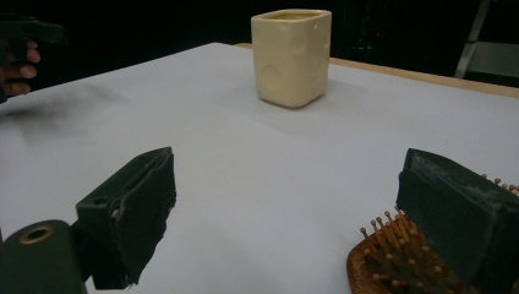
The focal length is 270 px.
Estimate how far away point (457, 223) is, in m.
0.07
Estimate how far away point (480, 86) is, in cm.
41.8
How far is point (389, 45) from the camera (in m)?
1.70
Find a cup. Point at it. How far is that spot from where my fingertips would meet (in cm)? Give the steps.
Where the fingertips would meet: pixel (280, 162), depth: about 11.2 cm
Cup: pixel (290, 32), depth: about 29.5 cm
Forward = object depth - fingertip depth = 29.5 - 11.2 = 18.3 cm
Right of the fingertips: about 2.6 cm
Down from the fingertips: about -13.3 cm
Straight-line distance = sqrt(forward^2 + right^2 + down^2) = sqrt(18.3^2 + 2.6^2 + (-13.3)^2) = 22.8 cm
